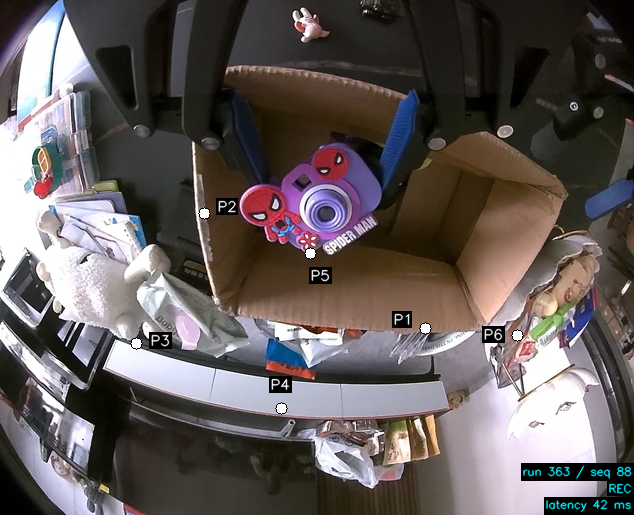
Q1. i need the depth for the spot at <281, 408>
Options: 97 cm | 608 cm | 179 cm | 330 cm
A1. 97 cm

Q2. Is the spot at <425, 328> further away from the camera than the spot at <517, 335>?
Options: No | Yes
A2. No

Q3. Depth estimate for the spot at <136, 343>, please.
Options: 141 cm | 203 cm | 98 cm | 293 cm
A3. 98 cm

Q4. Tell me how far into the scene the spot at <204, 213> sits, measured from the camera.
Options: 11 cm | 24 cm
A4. 11 cm

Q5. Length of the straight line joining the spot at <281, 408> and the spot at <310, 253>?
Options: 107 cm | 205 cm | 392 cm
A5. 107 cm

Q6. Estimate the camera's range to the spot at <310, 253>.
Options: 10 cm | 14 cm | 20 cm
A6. 20 cm

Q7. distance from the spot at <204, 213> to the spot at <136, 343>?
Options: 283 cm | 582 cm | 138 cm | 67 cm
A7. 138 cm

